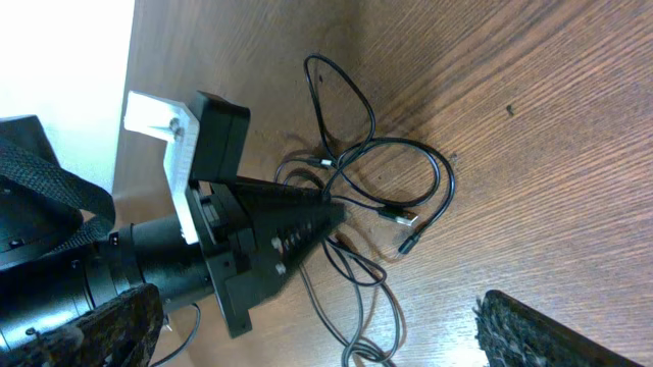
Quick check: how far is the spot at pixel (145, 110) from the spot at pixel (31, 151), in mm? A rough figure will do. Estimated: 51 millimeters.
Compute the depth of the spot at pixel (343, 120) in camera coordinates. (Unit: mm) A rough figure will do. Somewhere near 284 millimeters.
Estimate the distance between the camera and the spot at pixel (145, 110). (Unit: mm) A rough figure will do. Estimated at 167 millimeters.
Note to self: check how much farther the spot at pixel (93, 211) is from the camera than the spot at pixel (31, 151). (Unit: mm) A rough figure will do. Around 33 millimeters deeper.
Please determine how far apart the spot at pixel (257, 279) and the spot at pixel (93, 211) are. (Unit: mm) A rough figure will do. That's roughly 99 millimeters.
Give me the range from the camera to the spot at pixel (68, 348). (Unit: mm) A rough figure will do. Roughly 61 millimeters.
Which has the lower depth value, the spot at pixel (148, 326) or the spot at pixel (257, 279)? The spot at pixel (148, 326) is closer.
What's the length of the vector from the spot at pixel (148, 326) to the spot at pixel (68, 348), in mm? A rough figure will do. They're about 27 millimeters apart.
